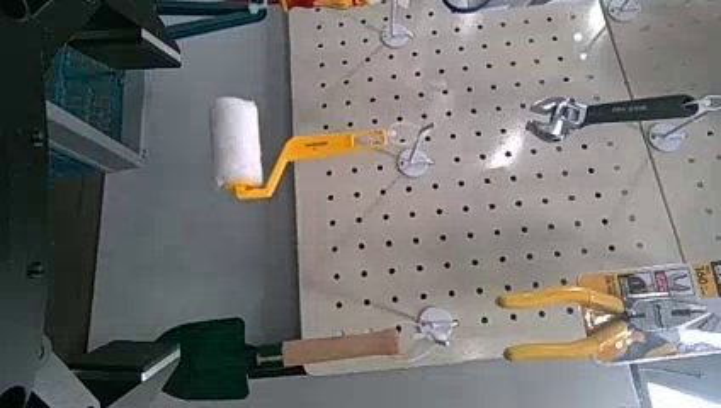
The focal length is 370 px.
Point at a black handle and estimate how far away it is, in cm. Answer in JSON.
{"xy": [658, 107], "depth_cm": 32.2}
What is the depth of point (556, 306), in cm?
36.8
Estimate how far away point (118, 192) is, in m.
0.467
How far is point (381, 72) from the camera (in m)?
0.449
